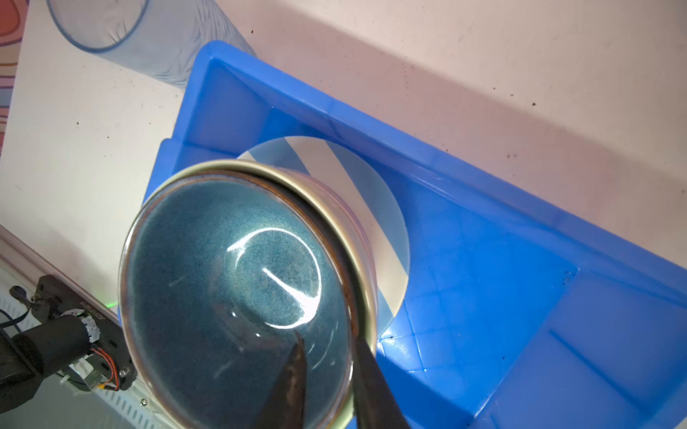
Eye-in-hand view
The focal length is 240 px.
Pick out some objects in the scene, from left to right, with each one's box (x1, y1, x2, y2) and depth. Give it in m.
clear drinking glass: [47, 0, 255, 89]; 0.152 m
blue plastic bin: [146, 42, 687, 429]; 0.228 m
striped plate: [239, 137, 410, 335]; 0.206 m

